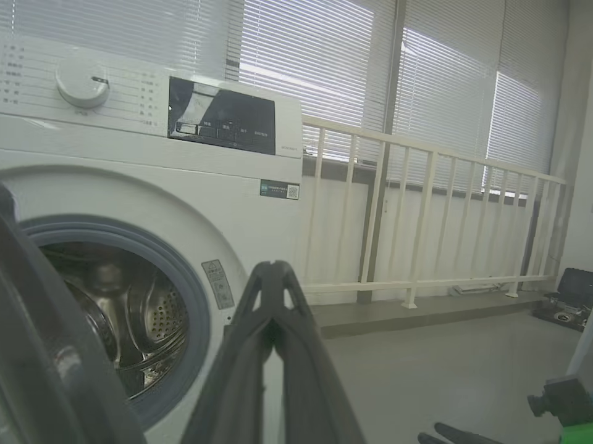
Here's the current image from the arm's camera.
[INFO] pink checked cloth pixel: no pink checked cloth visible
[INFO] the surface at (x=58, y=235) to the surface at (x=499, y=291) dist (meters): 2.68
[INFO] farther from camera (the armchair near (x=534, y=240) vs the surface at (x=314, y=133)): not in frame
